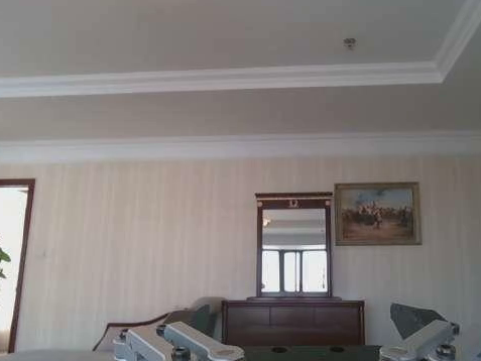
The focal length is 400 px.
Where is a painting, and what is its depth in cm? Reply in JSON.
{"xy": [374, 213], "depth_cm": 385.4}
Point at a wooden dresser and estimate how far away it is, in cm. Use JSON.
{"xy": [253, 321], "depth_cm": 327.4}
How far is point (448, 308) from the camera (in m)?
3.65
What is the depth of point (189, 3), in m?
2.36
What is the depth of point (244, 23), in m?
2.54
